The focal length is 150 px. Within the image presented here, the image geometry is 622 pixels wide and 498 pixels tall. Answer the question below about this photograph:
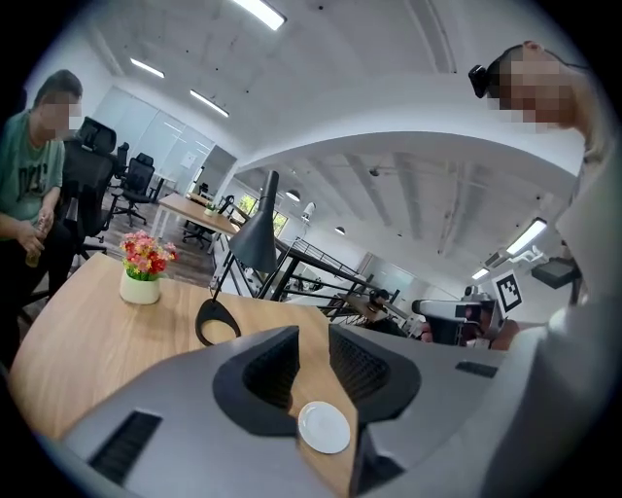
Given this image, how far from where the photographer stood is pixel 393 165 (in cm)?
270.3

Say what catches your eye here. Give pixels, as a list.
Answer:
- black-and-white square marker (506,289)

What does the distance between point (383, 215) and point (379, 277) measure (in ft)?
9.286

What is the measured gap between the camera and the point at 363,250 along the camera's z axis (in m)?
6.232

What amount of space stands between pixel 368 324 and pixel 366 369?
2.981 metres

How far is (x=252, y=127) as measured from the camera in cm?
364.7

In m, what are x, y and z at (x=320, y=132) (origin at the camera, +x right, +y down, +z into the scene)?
(0.090, -1.496, 1.550)

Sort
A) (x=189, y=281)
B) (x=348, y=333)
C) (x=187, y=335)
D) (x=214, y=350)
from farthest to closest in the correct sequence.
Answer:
(x=189, y=281)
(x=187, y=335)
(x=348, y=333)
(x=214, y=350)

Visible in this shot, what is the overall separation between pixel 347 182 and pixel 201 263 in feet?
14.491

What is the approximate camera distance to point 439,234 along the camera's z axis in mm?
3640

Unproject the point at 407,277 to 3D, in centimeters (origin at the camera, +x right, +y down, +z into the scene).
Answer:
(403.9, 112.4, 558.8)

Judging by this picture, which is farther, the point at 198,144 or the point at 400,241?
the point at 400,241

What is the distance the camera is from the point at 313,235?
23.742 ft

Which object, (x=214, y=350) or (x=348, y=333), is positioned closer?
(x=214, y=350)

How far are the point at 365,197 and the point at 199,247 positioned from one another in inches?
191.44

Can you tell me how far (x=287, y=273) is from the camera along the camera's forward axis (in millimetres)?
1332

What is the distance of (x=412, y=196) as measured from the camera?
3.142 metres

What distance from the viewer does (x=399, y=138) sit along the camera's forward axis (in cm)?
83.6
